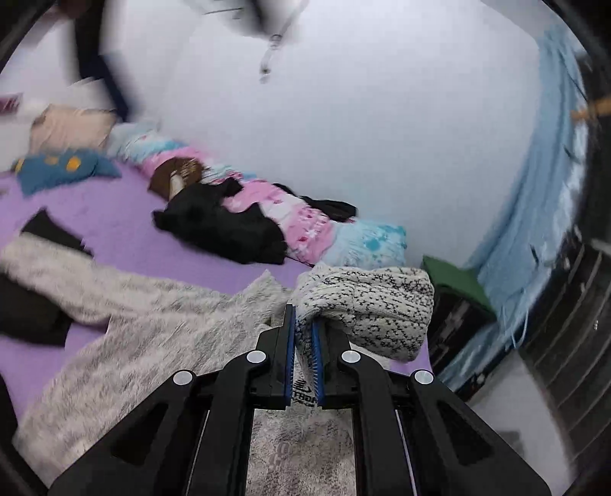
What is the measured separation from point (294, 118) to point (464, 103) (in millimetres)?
1007

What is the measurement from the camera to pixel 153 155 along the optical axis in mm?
1085

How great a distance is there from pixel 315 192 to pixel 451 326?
38.40 inches

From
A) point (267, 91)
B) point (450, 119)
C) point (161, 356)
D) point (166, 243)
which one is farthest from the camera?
point (267, 91)

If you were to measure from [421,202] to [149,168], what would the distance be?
151.4cm

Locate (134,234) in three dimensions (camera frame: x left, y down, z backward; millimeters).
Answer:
(568, -67, -649)

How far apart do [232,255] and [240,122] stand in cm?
99.9

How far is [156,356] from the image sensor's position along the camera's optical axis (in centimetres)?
30.8

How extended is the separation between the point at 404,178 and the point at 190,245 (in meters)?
1.07

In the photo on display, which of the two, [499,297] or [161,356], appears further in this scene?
[499,297]

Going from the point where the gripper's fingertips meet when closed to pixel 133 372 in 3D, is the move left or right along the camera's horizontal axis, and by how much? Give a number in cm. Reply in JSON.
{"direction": "left", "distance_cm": 25.6}

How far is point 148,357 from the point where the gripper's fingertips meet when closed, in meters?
0.34

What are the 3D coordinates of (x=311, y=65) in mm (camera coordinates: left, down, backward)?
(-55, -1114, -1055)

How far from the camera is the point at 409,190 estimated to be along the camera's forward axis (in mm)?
1129

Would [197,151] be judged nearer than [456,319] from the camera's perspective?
No

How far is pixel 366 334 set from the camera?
111 mm

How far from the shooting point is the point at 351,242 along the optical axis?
97.4 centimetres

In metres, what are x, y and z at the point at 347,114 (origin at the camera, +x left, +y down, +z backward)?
(-0.250, -0.764, -1.103)

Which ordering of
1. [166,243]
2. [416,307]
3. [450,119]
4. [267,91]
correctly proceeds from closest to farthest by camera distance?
[416,307]
[166,243]
[450,119]
[267,91]

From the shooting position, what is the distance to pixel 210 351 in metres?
0.37

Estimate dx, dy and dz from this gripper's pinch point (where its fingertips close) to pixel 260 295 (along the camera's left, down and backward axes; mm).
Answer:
(101, 63, -424)

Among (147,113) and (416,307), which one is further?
(147,113)

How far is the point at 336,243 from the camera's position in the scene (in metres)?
0.98

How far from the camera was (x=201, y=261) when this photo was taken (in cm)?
68.2

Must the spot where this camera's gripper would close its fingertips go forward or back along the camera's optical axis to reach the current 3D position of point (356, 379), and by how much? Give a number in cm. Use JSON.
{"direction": "back", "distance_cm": 6.1}

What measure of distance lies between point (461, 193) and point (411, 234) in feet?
1.23

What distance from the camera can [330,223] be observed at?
42.21 inches
